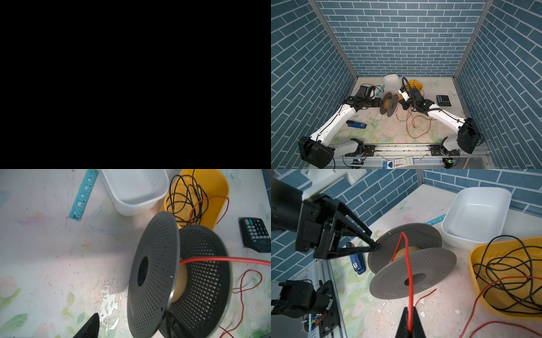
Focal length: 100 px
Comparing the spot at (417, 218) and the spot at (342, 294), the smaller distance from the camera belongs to the spot at (342, 294).
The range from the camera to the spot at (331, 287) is 405 mm.
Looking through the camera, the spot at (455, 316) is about 252 mm away.
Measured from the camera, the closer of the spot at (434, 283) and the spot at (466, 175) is the spot at (434, 283).
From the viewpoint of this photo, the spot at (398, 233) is 195 mm away.
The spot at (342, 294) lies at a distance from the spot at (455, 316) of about 416 mm.
